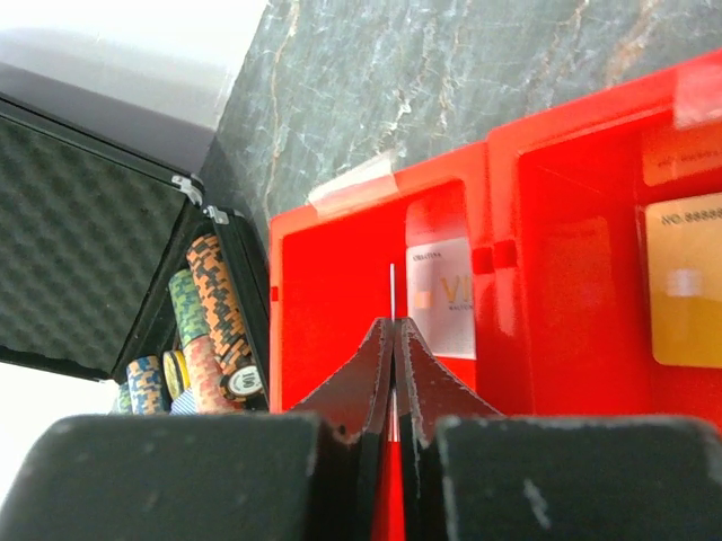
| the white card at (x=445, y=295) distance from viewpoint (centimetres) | 23.0 |
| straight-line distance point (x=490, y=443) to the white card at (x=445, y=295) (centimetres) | 20.1 |
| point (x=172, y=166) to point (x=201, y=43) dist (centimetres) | 11.3 |
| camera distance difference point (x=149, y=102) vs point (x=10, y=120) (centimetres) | 8.7 |
